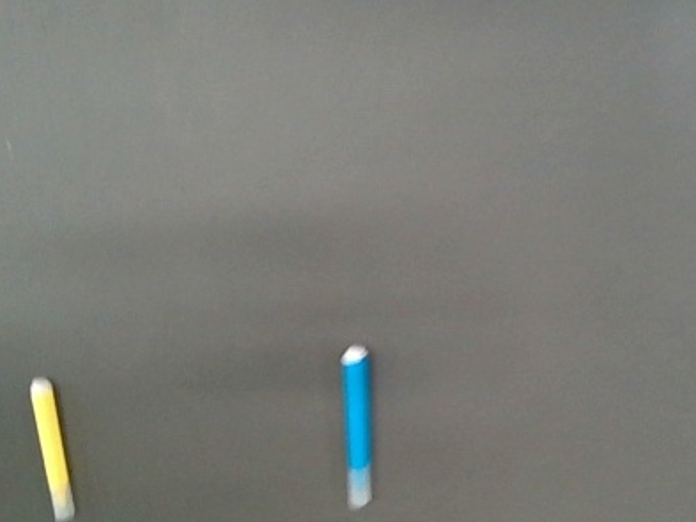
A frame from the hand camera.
Query: Does the point at (587, 284) sit beyond the 1000 mm mark from the camera?
Result: no
Query: Distance, the point at (415, 275) to the point at (668, 333)? [millimetres]
Result: Estimated: 171 mm.
Query: How far from the camera would you say the point at (415, 275) is? [millimetres]
Result: The camera is 457 mm from the point at (415, 275).
Query: Find the real distance, not the image one, between the point at (587, 284) and the point at (133, 363). [millimetres]
Result: roughly 337 mm
Query: camera distance: the point at (225, 299) less than the point at (668, 333)?
Result: no
